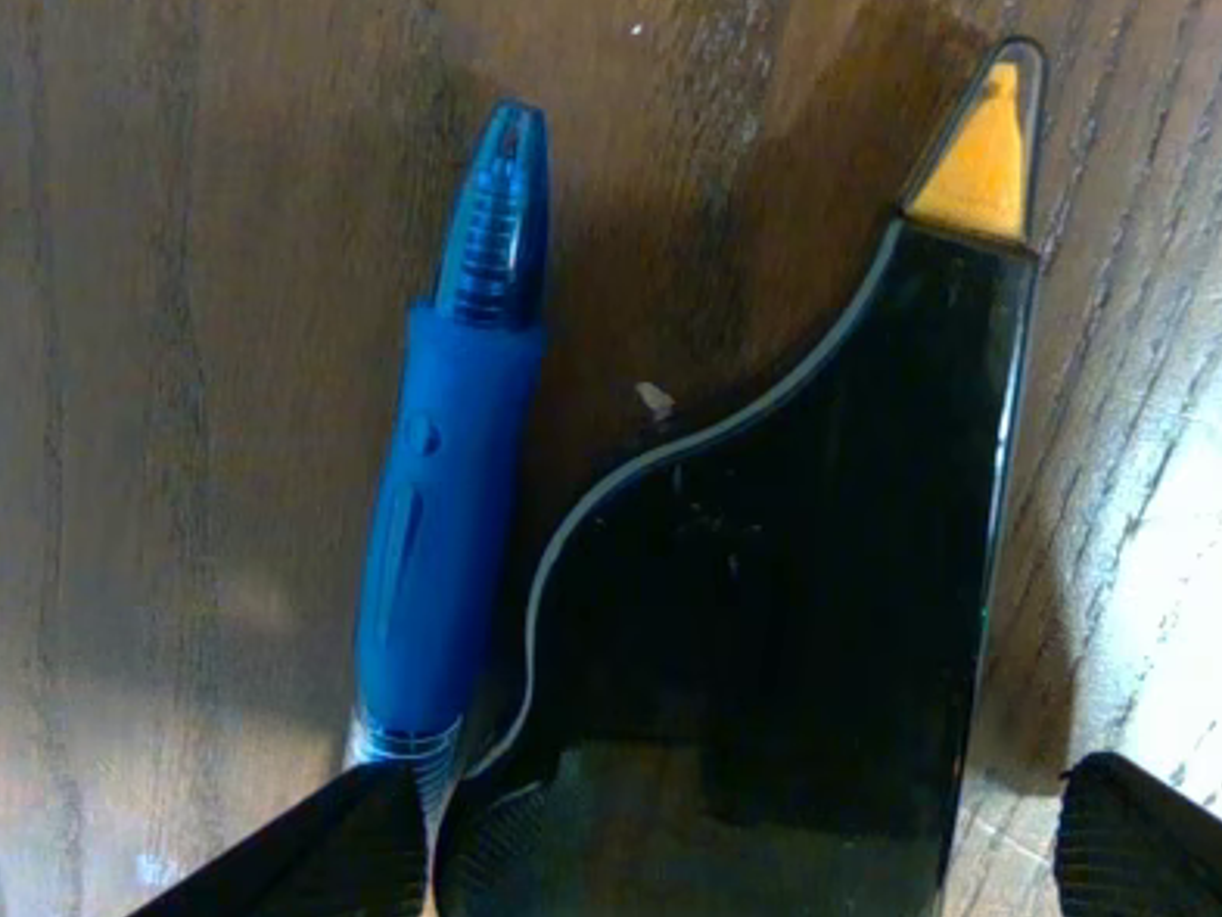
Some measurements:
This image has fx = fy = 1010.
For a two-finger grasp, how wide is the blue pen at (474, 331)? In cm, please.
1.1 cm
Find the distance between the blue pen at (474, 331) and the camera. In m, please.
0.083 m
